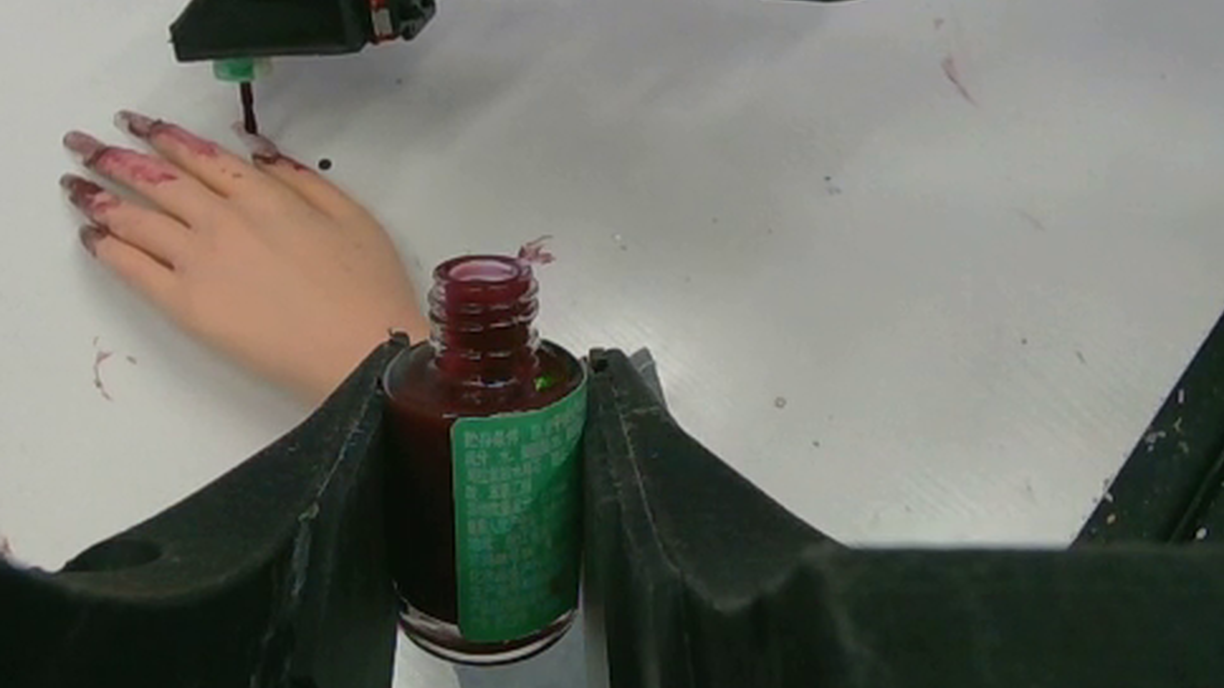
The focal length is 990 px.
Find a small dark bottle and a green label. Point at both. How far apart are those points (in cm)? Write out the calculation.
Small dark bottle: at (486, 398), depth ≈ 11.4 cm
Green label: at (517, 464), depth ≈ 11.3 cm
Gap across the image ≈ 0.8 cm
Depth gap = 11.4 - 11.3 = 0.1 cm
Straight-line distance = √(gap across the image² + depth gap²) = √(0.8² + 0.1²) = 0.8 cm
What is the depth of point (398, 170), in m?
0.434
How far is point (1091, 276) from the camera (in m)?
0.436
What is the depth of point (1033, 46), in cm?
49.7
